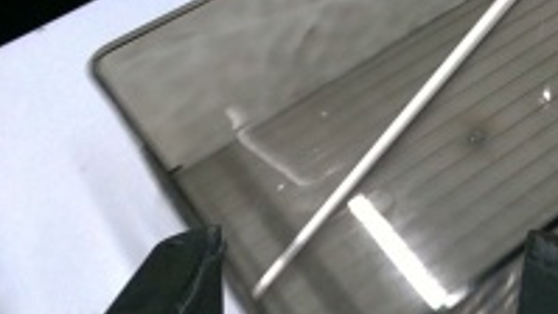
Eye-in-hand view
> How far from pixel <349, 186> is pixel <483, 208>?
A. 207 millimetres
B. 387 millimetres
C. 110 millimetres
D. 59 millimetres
D.
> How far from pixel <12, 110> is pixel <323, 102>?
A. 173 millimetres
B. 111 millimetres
A.
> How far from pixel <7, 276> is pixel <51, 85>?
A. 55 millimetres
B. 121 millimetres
B.
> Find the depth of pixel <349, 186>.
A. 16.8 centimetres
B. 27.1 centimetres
B.
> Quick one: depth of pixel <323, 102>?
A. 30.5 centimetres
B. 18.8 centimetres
A.
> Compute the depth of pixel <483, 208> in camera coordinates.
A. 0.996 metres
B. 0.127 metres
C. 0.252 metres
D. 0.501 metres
C.
